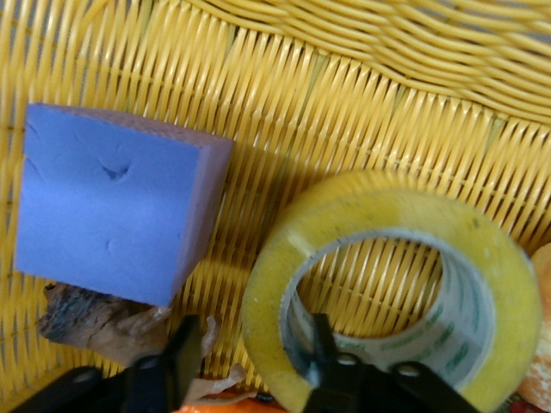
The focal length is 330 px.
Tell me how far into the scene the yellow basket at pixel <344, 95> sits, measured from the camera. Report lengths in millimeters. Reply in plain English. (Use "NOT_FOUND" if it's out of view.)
Around 153 millimetres.
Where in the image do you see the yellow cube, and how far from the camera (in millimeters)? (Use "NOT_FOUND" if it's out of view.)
NOT_FOUND
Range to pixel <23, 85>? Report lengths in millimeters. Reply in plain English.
Maybe 143 millimetres.
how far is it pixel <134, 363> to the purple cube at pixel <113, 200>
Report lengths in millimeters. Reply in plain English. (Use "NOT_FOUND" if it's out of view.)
About 57 millimetres.
